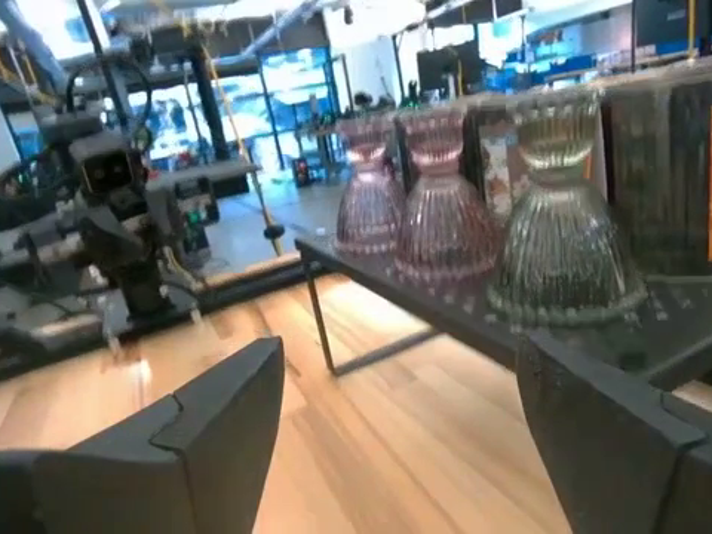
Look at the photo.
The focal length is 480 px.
Seen from the camera, the surface at (147, 376) lies at a depth of 53.4 cm.
Measured point to point, the surface at (496, 28) and the surface at (106, 206) are 492.7 cm apart.
As far as I can tell, the surface at (106, 206) is 46.2 cm from the camera.
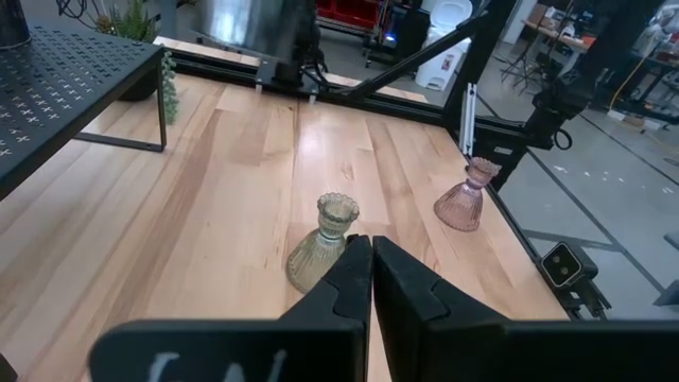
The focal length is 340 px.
Seen from the camera, the surface at (381, 42) lies at a depth of 372.2 cm.
Measured point to point, the surface at (388, 160) and the surface at (216, 266) are 34.9 cm apart.
As far as I can tell, the surface at (499, 177) is 85.6 cm from the camera.
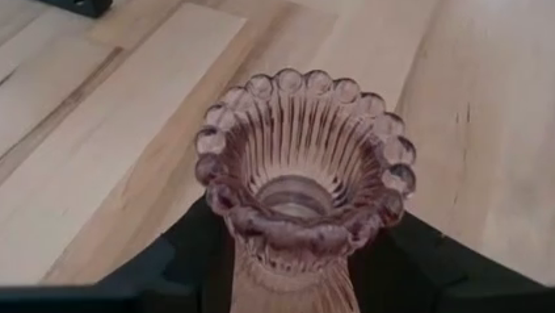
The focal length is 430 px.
Seen from the camera, the surface at (134, 271) lies at a depth of 6.3 cm.
Measured point to point, the surface at (176, 230) and the surface at (134, 271) are 1.5 cm apart.
As far as I can tell, the surface at (129, 241) is 15.9 cm from the camera.
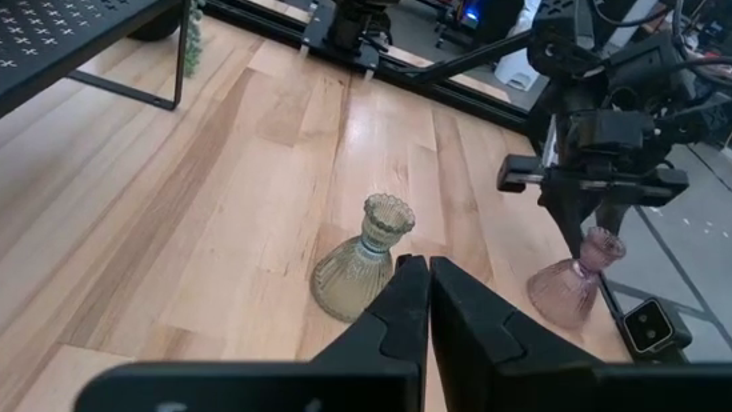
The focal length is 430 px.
Seen from the camera, the surface at (408, 114) lies at a depth of 65.5 cm.
Measured point to point, the surface at (30, 222) and the surface at (378, 158) are 33.8 cm apart.
As far as I can tell, the surface at (475, 136) is 68.0 cm from the camera.
